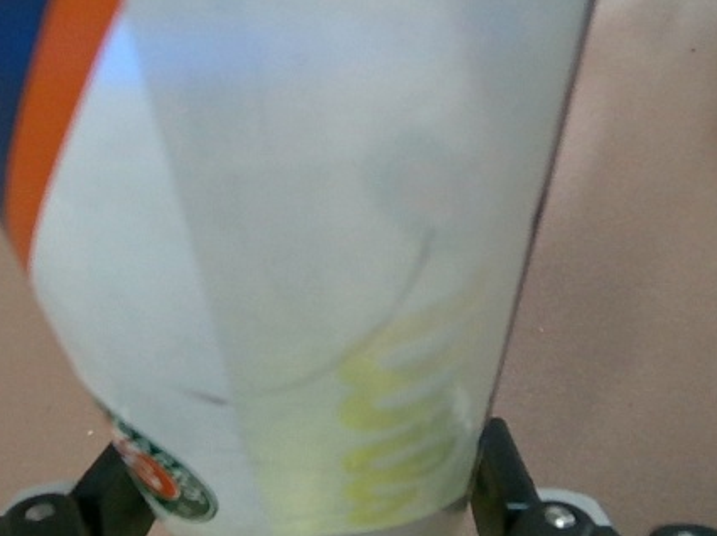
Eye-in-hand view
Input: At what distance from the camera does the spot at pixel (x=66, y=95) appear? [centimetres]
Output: Close to 6.2 centimetres.
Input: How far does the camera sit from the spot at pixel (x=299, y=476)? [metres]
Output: I'd estimate 0.103 metres.
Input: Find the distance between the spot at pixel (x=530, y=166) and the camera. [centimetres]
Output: It's roughly 18.4 centimetres from the lens.
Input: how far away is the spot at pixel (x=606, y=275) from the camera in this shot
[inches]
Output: 10.8 inches.
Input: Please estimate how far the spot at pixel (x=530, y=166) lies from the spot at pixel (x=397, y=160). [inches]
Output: It comes to 4.8 inches.
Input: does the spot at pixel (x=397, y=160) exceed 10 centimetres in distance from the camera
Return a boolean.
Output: false
